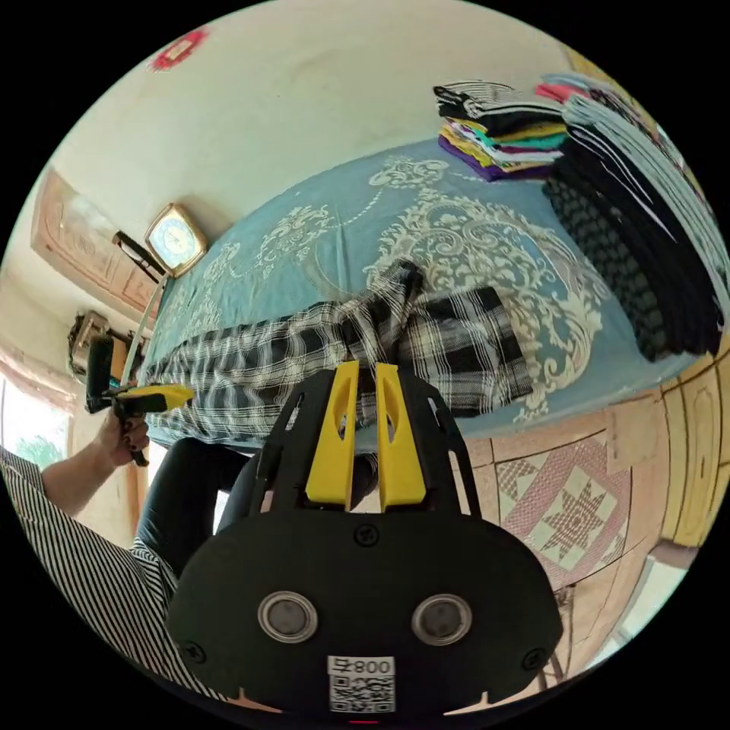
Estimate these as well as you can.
Query: Relative to the camera, is the spot at pixel (288, 460) nearer than the spot at pixel (515, 439)? Reply YES or NO.
Result: YES
Query: Determine whether the spot at pixel (414, 257) is located at a distance greater than 0.41 m from the camera. Reply YES or NO.
Result: NO
Query: Tell me by how much the spot at pixel (196, 339) is farther from the camera than the spot at pixel (334, 279). I need it in meters.
Result: 0.114 m
Query: Find the depth of the spot at pixel (388, 233). I need it in meters.
Result: 0.370 m
